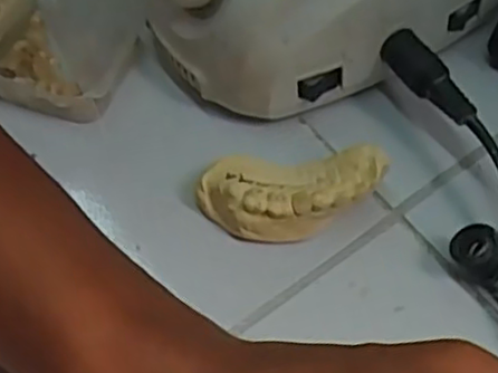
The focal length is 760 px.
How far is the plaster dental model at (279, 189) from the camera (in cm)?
29.0
